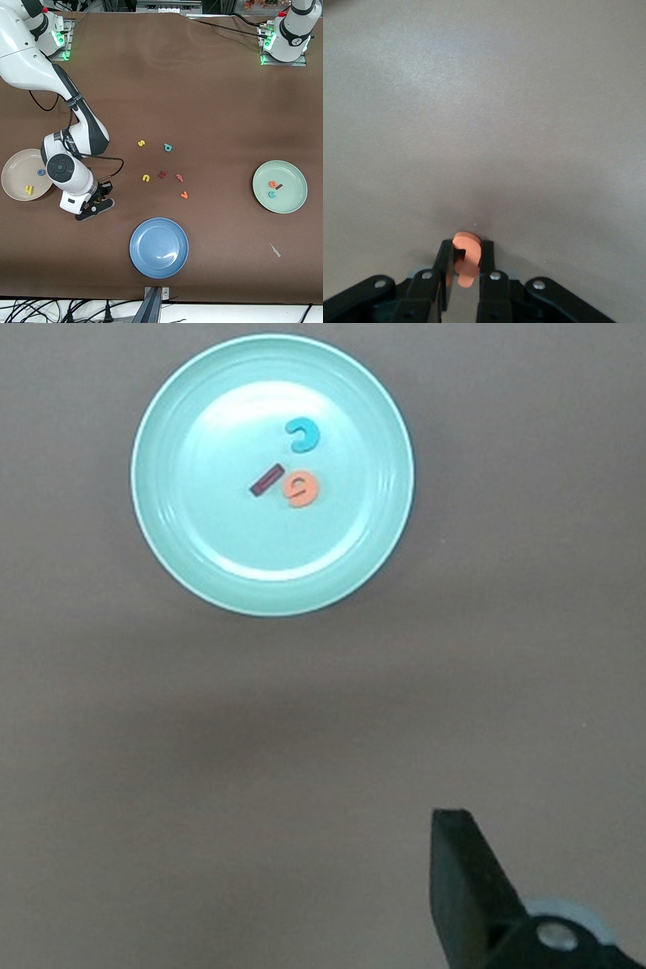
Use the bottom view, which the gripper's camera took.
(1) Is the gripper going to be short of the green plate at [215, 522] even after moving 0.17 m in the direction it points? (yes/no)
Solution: Yes.
